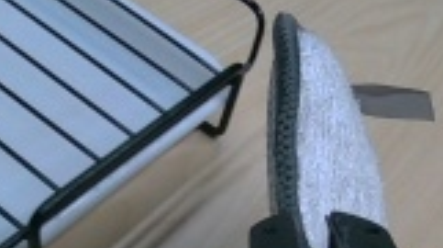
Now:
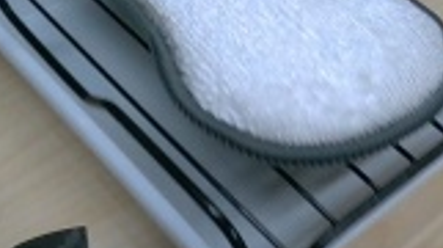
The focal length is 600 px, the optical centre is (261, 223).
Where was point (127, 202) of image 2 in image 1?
out of view
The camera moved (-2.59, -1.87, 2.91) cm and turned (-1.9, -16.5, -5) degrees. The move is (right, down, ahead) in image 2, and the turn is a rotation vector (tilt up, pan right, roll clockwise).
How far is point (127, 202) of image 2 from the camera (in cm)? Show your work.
Match in image 1: out of view, so can't triangulate
Depth by eye ≈ 21.0 cm
